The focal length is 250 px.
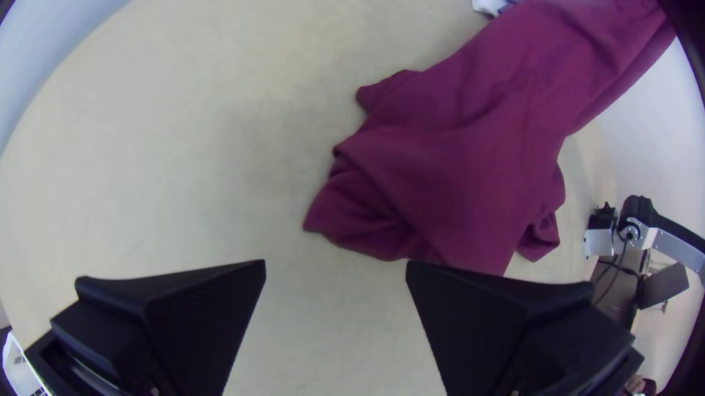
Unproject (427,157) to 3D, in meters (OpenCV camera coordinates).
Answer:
(0.060, -0.029, 0.153)

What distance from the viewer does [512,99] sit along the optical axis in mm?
162

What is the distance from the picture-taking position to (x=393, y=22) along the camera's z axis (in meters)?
0.220

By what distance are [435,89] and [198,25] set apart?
235 mm

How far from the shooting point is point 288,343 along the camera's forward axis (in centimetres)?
18.0

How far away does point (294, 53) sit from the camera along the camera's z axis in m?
0.198

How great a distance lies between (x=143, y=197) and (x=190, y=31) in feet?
0.558

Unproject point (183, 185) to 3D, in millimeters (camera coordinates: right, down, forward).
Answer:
(-119, -13, 174)

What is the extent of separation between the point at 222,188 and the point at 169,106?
9.3 cm

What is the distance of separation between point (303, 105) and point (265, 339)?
193 millimetres

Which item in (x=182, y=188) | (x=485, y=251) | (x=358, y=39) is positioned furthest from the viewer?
(x=358, y=39)

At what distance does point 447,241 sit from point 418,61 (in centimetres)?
18.3

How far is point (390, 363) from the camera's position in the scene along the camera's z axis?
0.637 feet

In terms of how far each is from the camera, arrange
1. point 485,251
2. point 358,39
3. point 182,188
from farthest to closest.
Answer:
point 358,39 > point 182,188 > point 485,251

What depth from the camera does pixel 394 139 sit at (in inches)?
6.60

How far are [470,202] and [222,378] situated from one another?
16.4cm

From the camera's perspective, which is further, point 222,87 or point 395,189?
point 222,87

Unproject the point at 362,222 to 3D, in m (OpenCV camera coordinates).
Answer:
(0.019, 0.013, 0.171)

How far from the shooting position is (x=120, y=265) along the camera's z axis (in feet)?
0.515

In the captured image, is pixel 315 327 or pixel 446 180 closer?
pixel 446 180

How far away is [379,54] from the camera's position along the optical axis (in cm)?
21.3

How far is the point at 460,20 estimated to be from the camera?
0.243m
